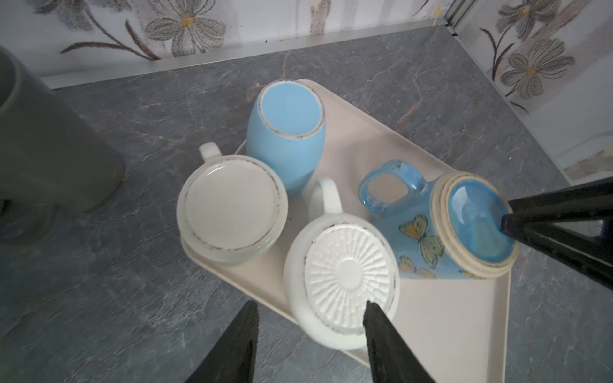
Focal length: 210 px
Holding the butterfly mug still, which way must the gripper be shifted, right or left as the camera sees it, to end up at the butterfly mug?
=> right
A card covers exactly one half of the image, right or left. Which half must it be if the butterfly mug is showing?
=> left
